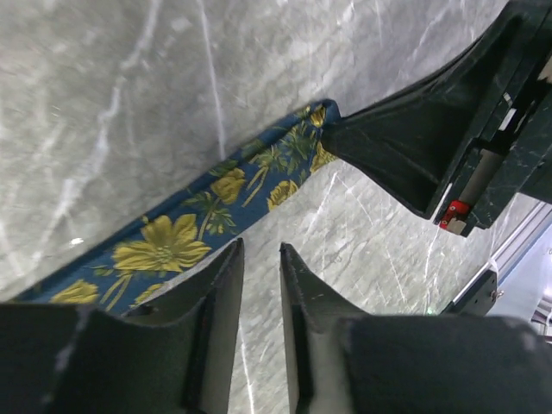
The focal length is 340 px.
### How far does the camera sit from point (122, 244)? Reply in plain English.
16 centimeters from the camera.

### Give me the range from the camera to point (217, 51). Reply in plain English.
The depth is 17 centimeters.

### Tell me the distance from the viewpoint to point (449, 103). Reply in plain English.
Maybe 14 centimeters.

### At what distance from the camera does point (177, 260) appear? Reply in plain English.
About 17 centimeters.

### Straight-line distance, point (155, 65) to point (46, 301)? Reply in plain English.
Somewhere around 12 centimeters.

